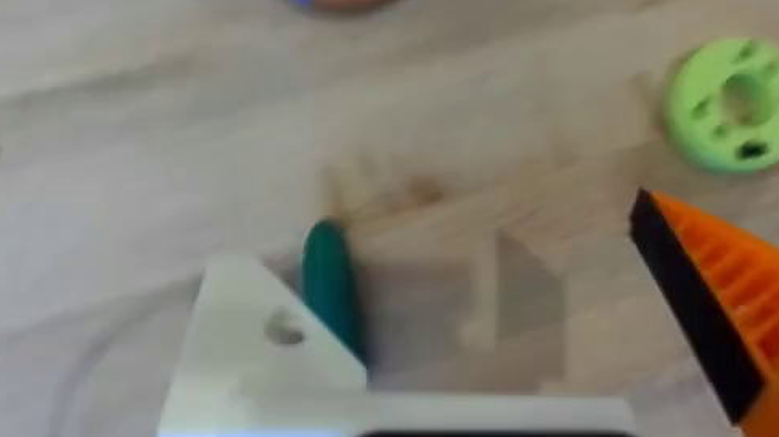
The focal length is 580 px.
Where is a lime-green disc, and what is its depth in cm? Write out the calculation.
Position in the image: (739, 102)
Opposite edges: (738, 39), (738, 171)
Size in the image = 171 - 39 = 132 px
Physical size ≈ 9.0 cm
Depth = focal length × physical size / size in the image = 580 × 9.0 / 132 = 39.5 cm
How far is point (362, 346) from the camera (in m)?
0.353
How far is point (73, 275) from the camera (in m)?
0.364
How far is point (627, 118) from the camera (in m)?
0.403
